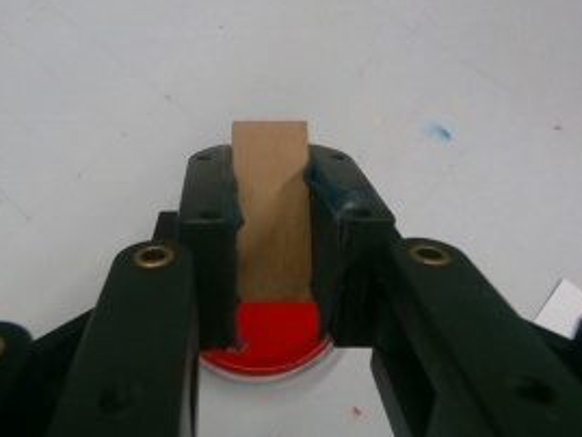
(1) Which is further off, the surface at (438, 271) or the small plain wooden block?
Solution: the small plain wooden block
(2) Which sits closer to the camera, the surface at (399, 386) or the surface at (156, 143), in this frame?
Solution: the surface at (399, 386)
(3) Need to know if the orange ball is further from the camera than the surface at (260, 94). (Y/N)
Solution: I can't spot any orange ball.
